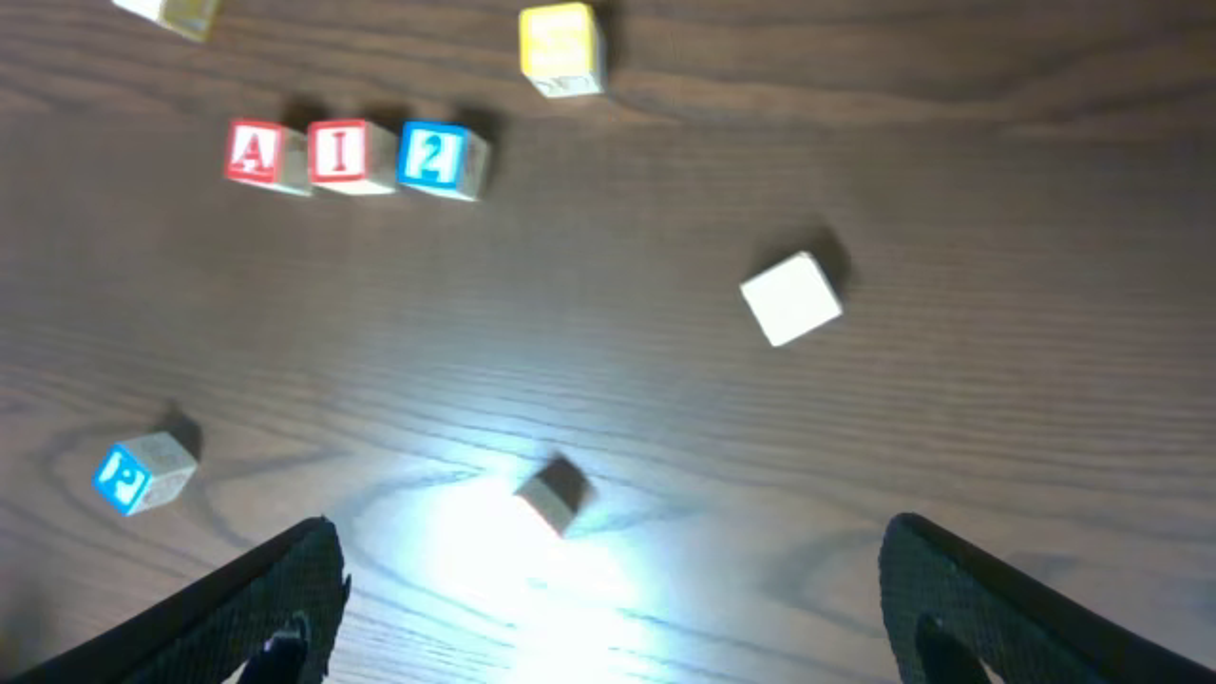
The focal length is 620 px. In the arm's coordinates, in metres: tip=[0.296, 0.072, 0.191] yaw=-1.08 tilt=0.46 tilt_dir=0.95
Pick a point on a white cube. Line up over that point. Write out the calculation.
White cube: pixel (787, 293)
Spot straight below the gripper: (694, 403)
Offset right in the image ≈ 0.040 m
Offset up in the image ≈ 0.051 m
Image right, in the arm's axes = (cos(yaw), sin(yaw)) = (cos(-1.08), sin(-1.08)) = (0.471, -0.882)
Image up, in the arm's axes = (-sin(yaw), cos(yaw)) = (0.882, 0.471)
Move = offset right × image right + offset up × image up = 0.040 × (0.471, -0.882) + 0.051 × (0.882, 0.471) = (0.064, -0.011) m
New position = tip + move = (0.296, 0.072) + (0.064, -0.011) = (0.360, 0.061) m
Distance to move = √(0.064² + (-0.011)²) = 0.065 m
Lined up before the move (within 0.02 m)? 0.065 ≥ 0.02, so no
